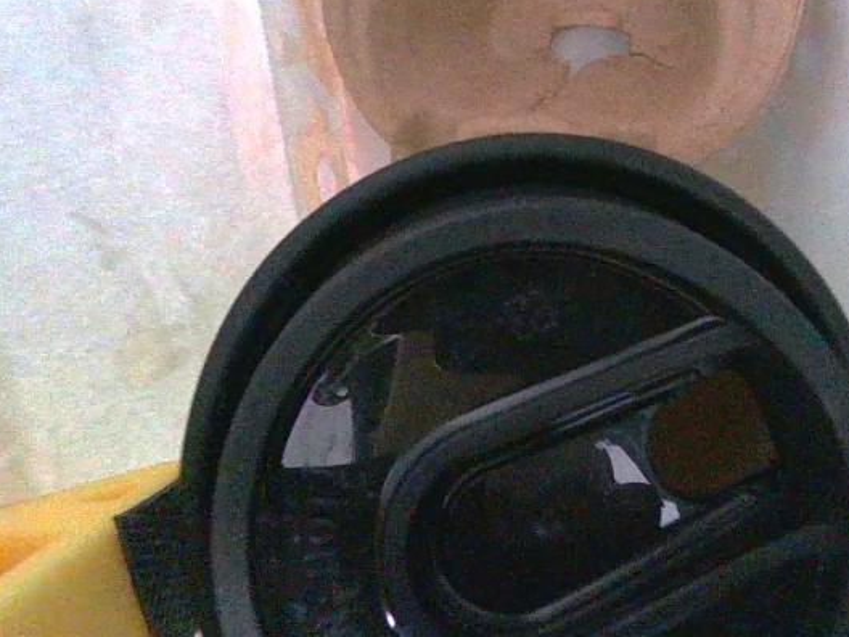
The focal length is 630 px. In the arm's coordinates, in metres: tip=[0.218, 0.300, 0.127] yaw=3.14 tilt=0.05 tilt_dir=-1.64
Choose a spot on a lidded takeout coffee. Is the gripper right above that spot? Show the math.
Lidded takeout coffee: at (545, 396)
Spot straight below the gripper: (524, 491)
Gap right in the image ≈ 0.002 m
Gap up in the image ≈ 0.024 m
Image right, in the arm's axes = (cos(yaw), sin(yaw)) = (cos(3.14), sin(3.14)) = (-1.000, 0.002)
Image up, in the arm's axes = (-sin(yaw), cos(yaw)) = (-0.002, -1.000)
Move = gap right · image right + gap up · image up = 0.002 · (-1.000, 0.002) + 0.024 · (-0.002, -1.000) = (-0.002, -0.024) m
New position = tip + move = (0.218, 0.300) + (-0.002, -0.024) = (0.216, 0.276) m
Length of the move = √((-0.002)² + (-0.024)²) = 0.024 m
Lined up (within 0.02 m)? 0.024 ≥ 0.02, so no
